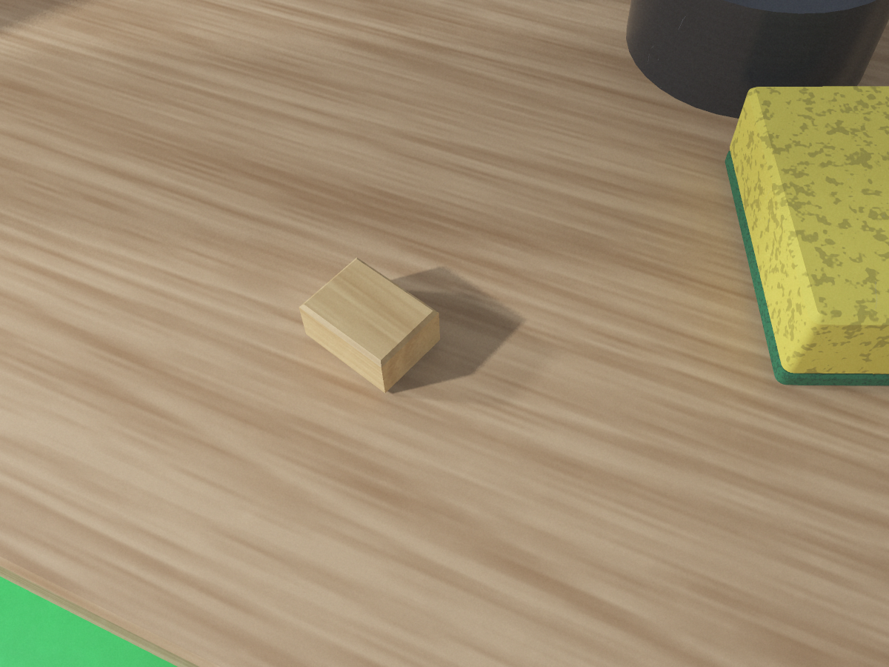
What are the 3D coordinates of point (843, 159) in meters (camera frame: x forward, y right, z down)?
(0.275, 0.128, -0.056)

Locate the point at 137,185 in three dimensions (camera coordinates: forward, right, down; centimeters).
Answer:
(32.6, -11.6, -5.6)

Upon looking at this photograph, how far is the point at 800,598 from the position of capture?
0.758ft

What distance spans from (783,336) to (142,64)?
0.920 ft

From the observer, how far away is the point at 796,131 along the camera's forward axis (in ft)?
0.930

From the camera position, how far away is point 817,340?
248mm

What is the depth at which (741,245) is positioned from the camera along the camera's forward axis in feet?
0.991

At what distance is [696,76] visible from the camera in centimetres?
33.4

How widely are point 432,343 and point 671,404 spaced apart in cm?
7.7

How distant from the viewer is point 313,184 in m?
0.324

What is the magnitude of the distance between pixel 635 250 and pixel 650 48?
0.316 feet

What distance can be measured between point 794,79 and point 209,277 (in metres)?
0.228

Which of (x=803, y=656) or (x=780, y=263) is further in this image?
(x=780, y=263)

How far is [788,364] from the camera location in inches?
10.25

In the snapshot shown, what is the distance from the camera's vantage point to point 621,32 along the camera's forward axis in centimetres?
37.2

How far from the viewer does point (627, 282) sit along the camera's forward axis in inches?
11.57

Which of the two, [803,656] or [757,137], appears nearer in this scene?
[803,656]

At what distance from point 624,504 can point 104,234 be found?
0.673ft

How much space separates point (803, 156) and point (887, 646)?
5.85 inches

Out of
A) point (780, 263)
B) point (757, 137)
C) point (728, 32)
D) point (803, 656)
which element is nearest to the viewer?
point (803, 656)

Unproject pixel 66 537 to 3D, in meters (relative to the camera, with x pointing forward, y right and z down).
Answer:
(0.246, -0.108, 0.058)

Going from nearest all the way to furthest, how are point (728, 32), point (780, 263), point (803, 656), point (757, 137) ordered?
point (803, 656) → point (780, 263) → point (757, 137) → point (728, 32)
